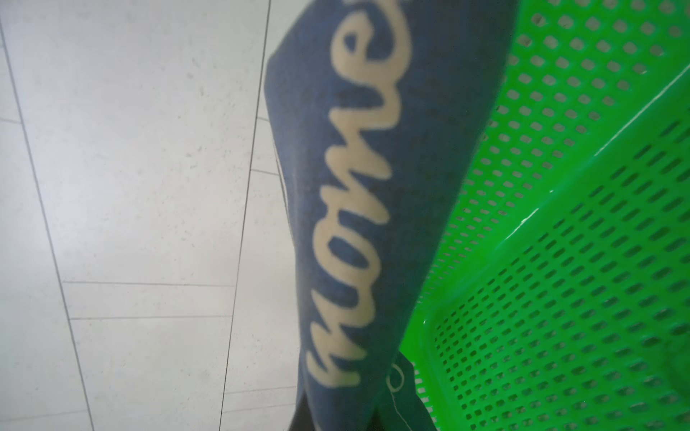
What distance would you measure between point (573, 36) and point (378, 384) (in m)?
0.168

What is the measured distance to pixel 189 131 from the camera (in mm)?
177

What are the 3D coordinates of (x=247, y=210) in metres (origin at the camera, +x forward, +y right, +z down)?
(0.214, -0.079, -0.010)

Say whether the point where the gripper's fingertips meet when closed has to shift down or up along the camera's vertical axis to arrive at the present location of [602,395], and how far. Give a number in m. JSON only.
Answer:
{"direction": "down", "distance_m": 0.039}

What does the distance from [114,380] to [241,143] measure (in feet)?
0.911

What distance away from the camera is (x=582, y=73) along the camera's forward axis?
12.4cm

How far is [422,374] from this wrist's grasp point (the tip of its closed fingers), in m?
0.180

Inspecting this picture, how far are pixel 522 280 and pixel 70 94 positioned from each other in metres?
0.321

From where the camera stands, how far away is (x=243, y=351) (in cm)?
28.6

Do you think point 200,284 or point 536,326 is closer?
point 536,326

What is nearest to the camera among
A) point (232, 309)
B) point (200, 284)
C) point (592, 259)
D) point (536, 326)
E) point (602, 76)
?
point (602, 76)

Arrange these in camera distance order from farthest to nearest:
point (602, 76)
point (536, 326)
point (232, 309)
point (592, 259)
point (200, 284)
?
point (232, 309), point (200, 284), point (536, 326), point (592, 259), point (602, 76)

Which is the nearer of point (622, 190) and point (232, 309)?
point (622, 190)

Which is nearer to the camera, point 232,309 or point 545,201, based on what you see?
point 545,201

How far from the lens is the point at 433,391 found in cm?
22.3

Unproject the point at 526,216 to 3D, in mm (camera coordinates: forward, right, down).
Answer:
(170, 134, -5)

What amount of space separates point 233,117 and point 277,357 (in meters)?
0.261

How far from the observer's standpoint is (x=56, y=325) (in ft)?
0.705

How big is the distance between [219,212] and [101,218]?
0.276 feet

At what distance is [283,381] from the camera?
32.6cm

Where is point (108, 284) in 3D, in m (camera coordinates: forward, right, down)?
(0.211, -0.200, 0.050)

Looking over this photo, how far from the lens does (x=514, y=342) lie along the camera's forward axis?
177 millimetres

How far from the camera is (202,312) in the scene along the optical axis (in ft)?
0.815

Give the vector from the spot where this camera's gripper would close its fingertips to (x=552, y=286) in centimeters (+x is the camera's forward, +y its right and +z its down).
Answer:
(6.3, 14.1, -1.2)

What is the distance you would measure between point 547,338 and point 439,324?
0.086 m

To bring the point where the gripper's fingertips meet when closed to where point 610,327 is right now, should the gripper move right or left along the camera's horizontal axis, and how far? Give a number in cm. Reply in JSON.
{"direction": "right", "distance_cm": 15.2}

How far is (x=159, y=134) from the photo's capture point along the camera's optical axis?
0.173m
